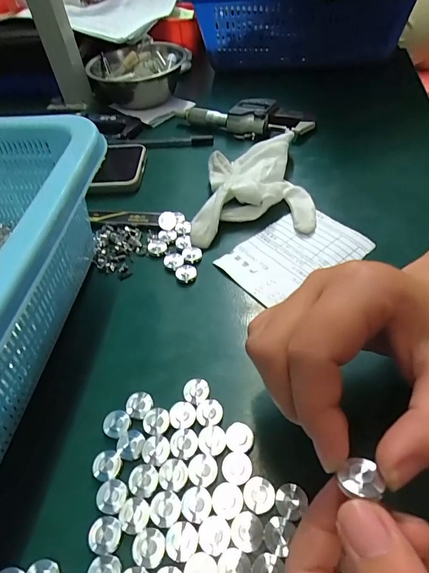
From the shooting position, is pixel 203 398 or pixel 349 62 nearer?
pixel 203 398

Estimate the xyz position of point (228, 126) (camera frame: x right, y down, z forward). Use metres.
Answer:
(0.016, -0.181, 0.416)

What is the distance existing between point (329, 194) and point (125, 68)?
0.338m

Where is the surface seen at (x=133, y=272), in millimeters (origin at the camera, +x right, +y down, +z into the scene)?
(-65, -11, 294)

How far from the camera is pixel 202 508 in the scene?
178 mm

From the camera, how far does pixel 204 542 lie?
0.555 ft

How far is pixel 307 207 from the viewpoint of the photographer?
0.310 m

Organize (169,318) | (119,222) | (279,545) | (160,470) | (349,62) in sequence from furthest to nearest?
(349,62) → (119,222) → (169,318) → (160,470) → (279,545)

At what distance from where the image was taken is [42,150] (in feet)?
0.850

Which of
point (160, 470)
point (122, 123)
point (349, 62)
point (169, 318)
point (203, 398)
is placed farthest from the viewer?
point (349, 62)

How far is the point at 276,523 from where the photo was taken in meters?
0.171

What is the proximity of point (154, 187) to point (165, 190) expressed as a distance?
13 millimetres

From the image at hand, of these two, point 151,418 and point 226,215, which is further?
point 226,215

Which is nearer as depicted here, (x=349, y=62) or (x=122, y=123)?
(x=122, y=123)

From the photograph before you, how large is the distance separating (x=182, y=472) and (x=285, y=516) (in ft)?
0.177

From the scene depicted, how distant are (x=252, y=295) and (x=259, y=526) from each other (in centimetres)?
14.1

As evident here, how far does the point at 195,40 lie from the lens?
0.577 meters

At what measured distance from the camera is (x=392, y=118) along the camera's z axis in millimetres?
407

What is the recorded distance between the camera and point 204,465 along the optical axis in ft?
0.624

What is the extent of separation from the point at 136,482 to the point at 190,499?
0.029 m

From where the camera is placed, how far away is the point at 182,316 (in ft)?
0.849

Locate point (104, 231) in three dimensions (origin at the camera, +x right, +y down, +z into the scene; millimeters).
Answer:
(-96, -48, 322)

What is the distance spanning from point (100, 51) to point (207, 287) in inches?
16.06
